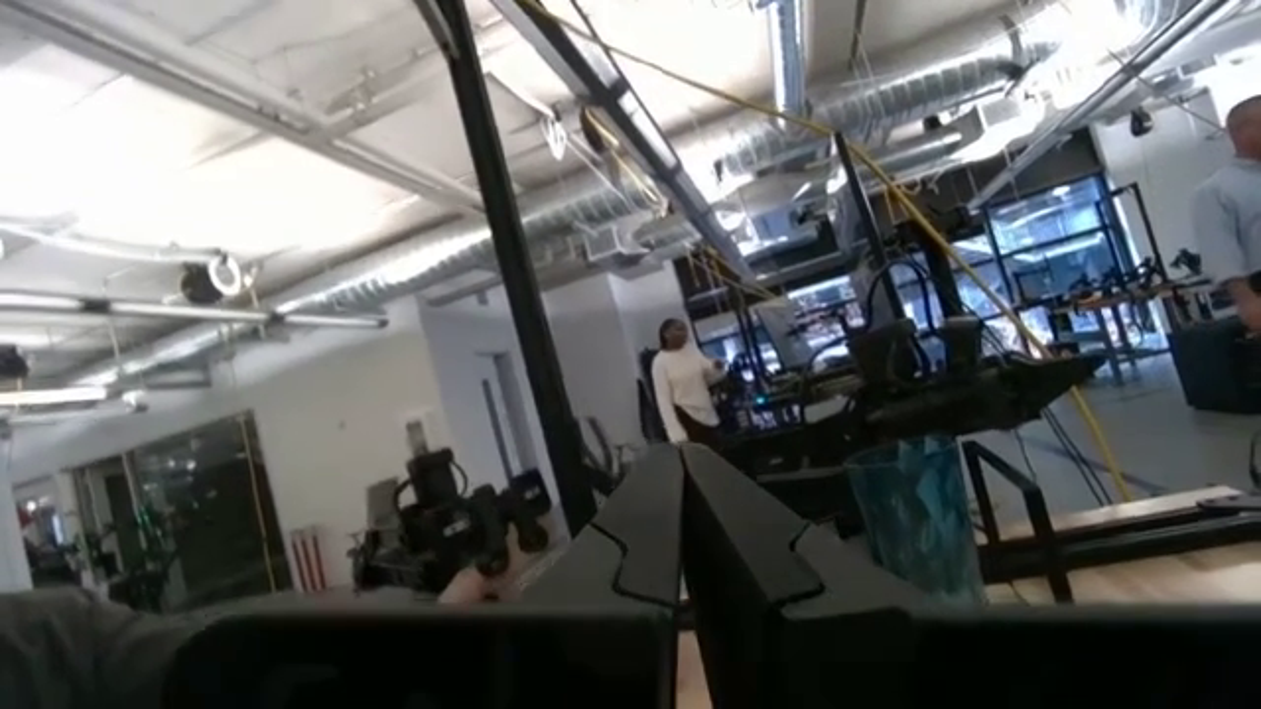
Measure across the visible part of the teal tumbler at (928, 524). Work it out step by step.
Physical size: about 7.6 cm
Opposite edges: (868, 536), (968, 517)
Apparent size = sqrt((968 - 868)^2 + (536 - 517)^2) = 102 px
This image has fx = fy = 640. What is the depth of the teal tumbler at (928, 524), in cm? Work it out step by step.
Depth = focal length * physical size / apparent size = 640 * 7.6 / 102 = 47.7 cm
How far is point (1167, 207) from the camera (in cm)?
498.0
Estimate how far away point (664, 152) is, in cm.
332.2
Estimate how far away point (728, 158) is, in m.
4.322
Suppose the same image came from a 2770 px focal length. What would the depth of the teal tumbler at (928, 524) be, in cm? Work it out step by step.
Depth = focal length * physical size / apparent size = 2770 * 7.6 / 102 = 206.4 cm
